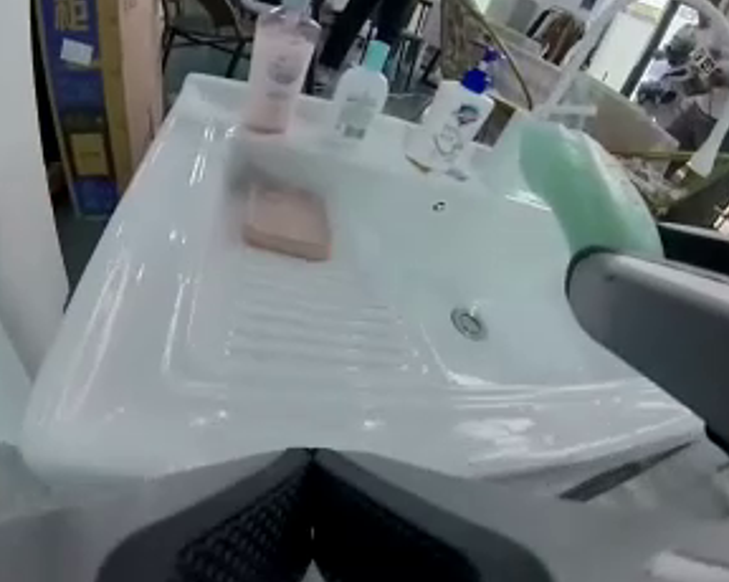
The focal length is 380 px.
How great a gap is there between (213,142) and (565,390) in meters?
0.403

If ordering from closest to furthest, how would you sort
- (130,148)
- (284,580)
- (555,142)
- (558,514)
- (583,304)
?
(558,514), (284,580), (583,304), (555,142), (130,148)

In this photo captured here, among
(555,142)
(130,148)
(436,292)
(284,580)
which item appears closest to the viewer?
(284,580)

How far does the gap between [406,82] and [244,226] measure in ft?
11.320

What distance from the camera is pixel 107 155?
0.729 metres

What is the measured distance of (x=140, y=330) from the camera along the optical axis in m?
0.185

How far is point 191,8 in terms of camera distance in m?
1.158

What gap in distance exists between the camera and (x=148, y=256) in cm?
22.1

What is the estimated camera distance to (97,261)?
19.4cm

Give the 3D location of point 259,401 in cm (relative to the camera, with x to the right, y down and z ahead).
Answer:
(-5.6, 6.1, 20.1)

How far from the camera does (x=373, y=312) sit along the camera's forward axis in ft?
1.131

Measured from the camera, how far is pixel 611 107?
117.4 cm

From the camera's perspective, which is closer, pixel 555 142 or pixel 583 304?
pixel 583 304

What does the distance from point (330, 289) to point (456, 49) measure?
1.304 metres

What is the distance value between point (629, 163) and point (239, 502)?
178.1 cm

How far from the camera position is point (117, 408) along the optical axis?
15.0 centimetres

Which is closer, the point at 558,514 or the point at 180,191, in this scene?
the point at 558,514

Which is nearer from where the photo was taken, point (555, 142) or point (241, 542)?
point (241, 542)

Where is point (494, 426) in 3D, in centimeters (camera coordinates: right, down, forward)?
(8.4, 8.6, 23.8)

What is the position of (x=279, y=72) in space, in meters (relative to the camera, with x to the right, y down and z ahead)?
(-0.088, -0.241, 0.374)

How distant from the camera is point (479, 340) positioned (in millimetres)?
583

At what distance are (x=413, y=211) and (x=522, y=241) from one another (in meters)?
0.210

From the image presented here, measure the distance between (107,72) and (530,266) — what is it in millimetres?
899
